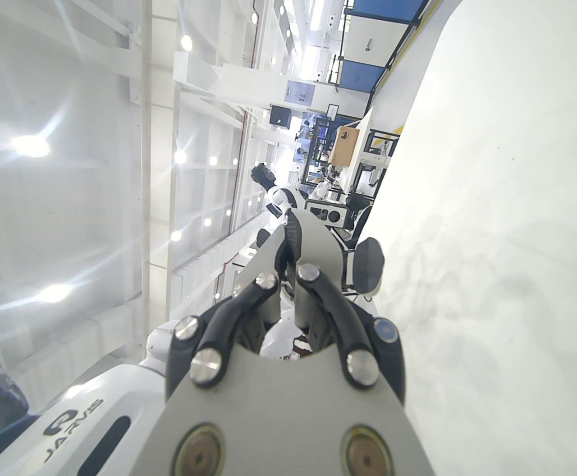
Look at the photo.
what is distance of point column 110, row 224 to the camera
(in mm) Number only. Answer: 3223
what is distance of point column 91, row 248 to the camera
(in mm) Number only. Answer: 3058
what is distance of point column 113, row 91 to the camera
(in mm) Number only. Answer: 2823
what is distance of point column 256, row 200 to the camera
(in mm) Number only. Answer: 6292
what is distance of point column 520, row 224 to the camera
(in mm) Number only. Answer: 166
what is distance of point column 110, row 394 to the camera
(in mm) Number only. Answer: 343
